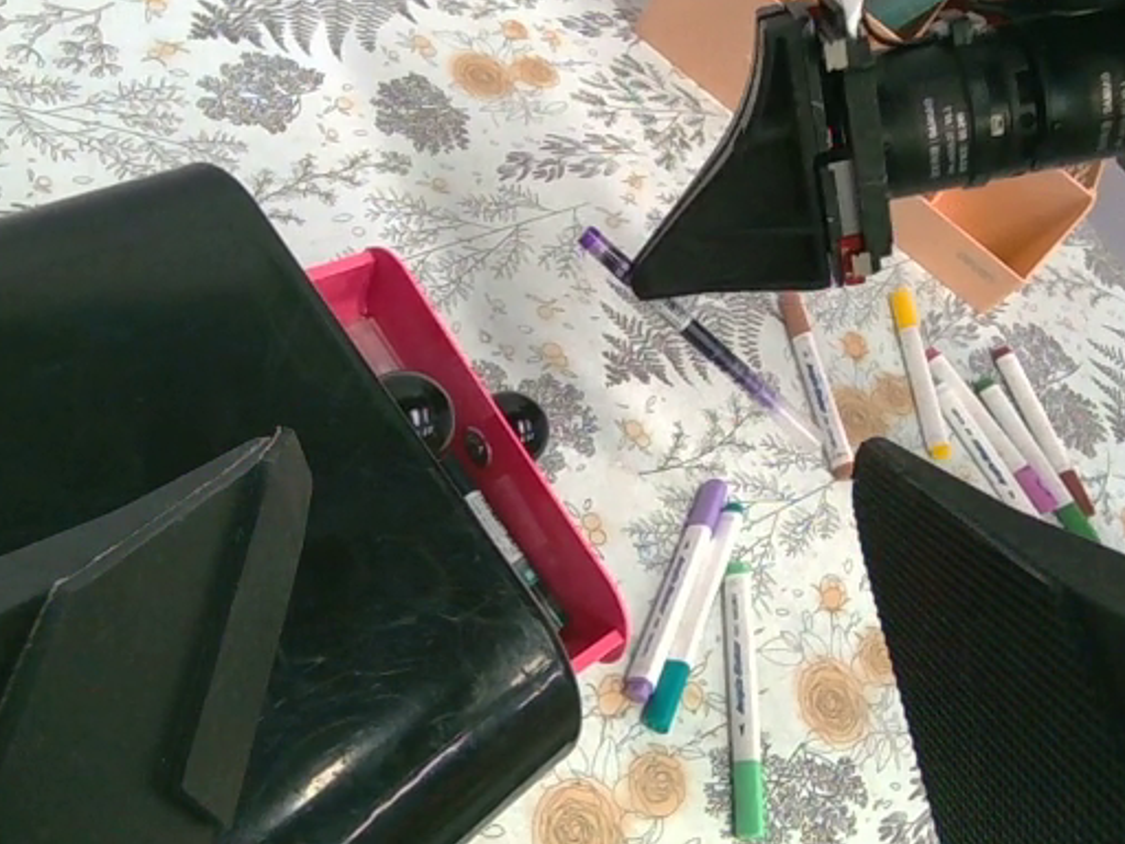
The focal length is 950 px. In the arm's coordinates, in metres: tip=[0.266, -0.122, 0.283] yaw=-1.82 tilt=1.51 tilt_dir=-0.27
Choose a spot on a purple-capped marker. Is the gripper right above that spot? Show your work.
Purple-capped marker: at (708, 504)
Where the gripper would land: (428, 623)
Gap right in the picture ~ 0.178 m
Gap up in the picture ~ 0.140 m
Picture right, in the arm's axes = (cos(yaw), sin(yaw)) = (cos(-1.82), sin(-1.82)) = (-0.247, -0.969)
Picture up, in the arm's axes = (-sin(yaw), cos(yaw)) = (0.969, -0.247)
Move = gap right * picture right + gap up * picture up = 0.178 * (-0.247, -0.969) + 0.140 * (0.969, -0.247) = (0.092, -0.207) m
Goal = tip + move = (0.266, -0.122) + (0.092, -0.207) = (0.358, -0.329) m
Distance to move = sqrt(0.092**2 + (-0.207)**2) = 0.227 m
Lined up (within 0.02 m)? 0.227 >= 0.02, so no
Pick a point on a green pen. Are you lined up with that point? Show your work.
Green pen: at (741, 682)
Where the gripper would land: (428, 623)
Gap right in the picture ~ 0.191 m
Gap up in the picture ~ 0.054 m, ignoring height (the point only appears below the landing spot because of the viewpoint)
Picture right, in the arm's axes = (cos(yaw), sin(yaw)) = (cos(-1.82), sin(-1.82)) = (-0.247, -0.969)
Picture up, in the arm's axes = (-sin(yaw), cos(yaw)) = (0.969, -0.247)
Move = gap right * picture right + gap up * picture up = 0.191 * (-0.247, -0.969) + 0.054 * (0.969, -0.247) = (0.005, -0.198) m
Goal = tip + move = (0.266, -0.122) + (0.005, -0.198) = (0.271, -0.320) m
Distance to move = sqrt(0.005**2 + (-0.198)**2) = 0.198 m
Lined up (within 0.02 m)? 0.198 >= 0.02, so no
